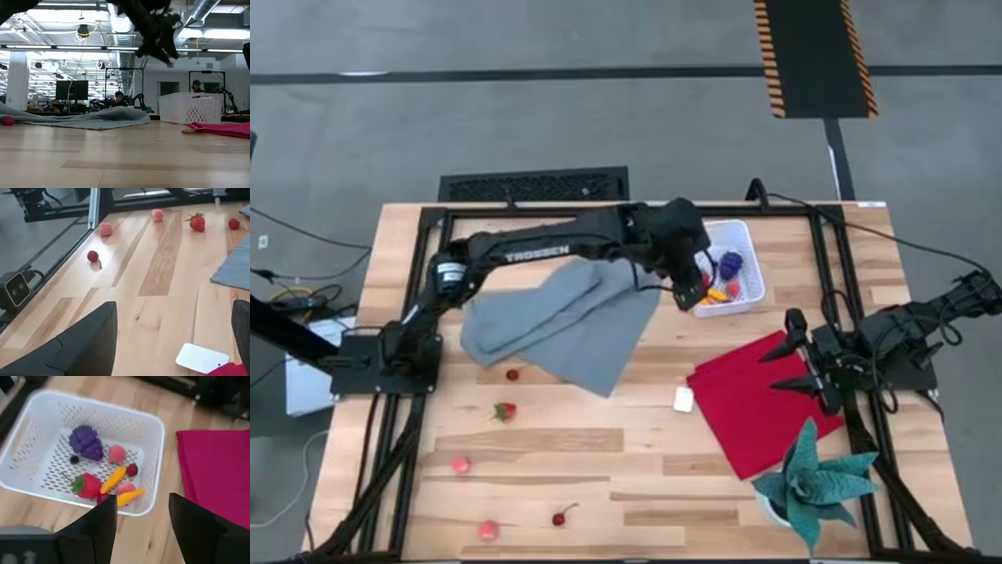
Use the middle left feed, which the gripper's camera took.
What's your best estimate of how long the small white cube seen at (200, 359) is, in centimeters? -> 4.6 centimetres.
Give me the depth of the small white cube seen at (200, 359). Give it in centimeters. -> 29.1 centimetres.
